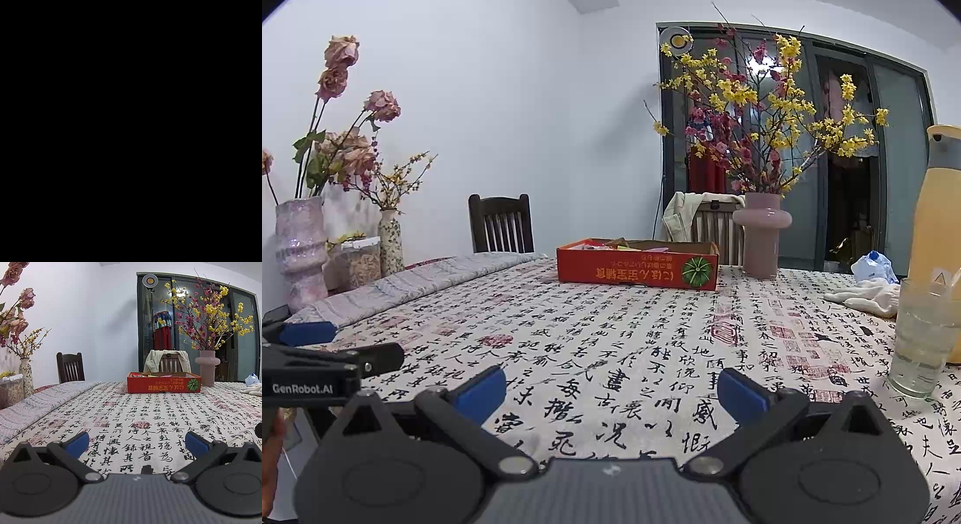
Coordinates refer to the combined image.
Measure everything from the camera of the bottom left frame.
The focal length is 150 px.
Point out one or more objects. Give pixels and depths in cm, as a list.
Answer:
- calligraphy-print cloth (140, 414): 40.2 cm
- shallow red cardboard box (164, 385): 62.9 cm

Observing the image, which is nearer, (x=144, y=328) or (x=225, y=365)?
(x=144, y=328)

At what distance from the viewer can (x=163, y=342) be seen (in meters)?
1.655

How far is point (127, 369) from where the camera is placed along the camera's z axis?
218.1 cm

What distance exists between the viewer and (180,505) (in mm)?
41

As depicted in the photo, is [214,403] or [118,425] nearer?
[118,425]

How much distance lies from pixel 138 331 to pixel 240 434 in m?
2.102

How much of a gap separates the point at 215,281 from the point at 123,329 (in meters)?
1.934

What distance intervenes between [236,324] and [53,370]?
1.249 meters

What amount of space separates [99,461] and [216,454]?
18.8cm

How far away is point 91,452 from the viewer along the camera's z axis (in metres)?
0.239

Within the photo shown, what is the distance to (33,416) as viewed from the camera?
365 millimetres

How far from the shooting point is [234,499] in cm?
3.5

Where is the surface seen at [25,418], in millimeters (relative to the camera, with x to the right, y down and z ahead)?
(-301, 72, 349)

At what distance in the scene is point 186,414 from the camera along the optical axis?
386 millimetres

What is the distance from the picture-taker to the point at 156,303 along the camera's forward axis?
205.0 centimetres

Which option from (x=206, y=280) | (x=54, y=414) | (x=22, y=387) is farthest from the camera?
(x=206, y=280)

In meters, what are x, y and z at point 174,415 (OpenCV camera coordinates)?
(0.115, 0.061, 0.385)
